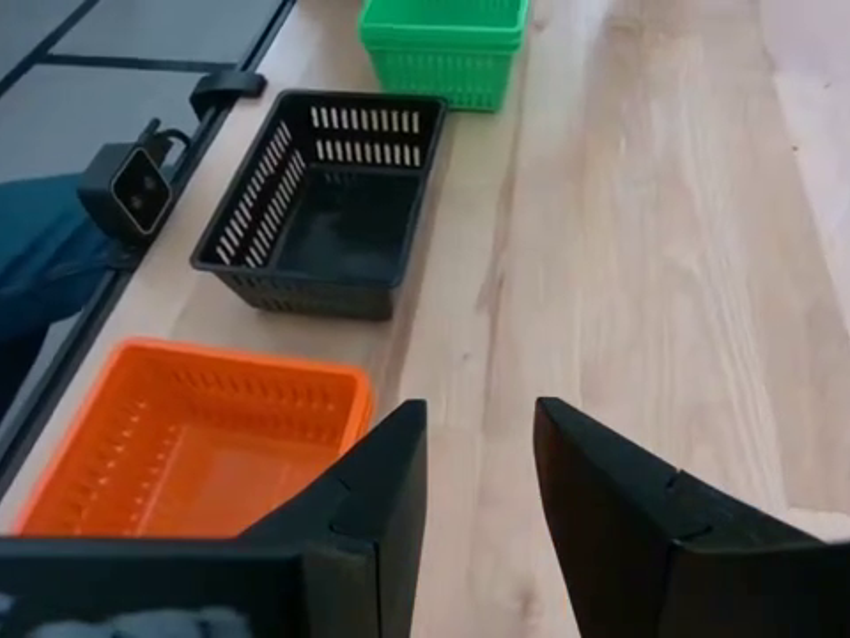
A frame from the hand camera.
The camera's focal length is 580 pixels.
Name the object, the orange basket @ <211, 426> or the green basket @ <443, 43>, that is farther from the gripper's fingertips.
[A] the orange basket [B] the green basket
[B] the green basket
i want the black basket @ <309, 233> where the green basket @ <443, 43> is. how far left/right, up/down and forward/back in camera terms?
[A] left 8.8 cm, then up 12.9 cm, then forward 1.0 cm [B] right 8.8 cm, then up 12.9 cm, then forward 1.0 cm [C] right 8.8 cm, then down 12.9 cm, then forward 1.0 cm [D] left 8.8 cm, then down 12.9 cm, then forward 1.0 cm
[B] right 8.8 cm, then up 12.9 cm, then forward 1.0 cm
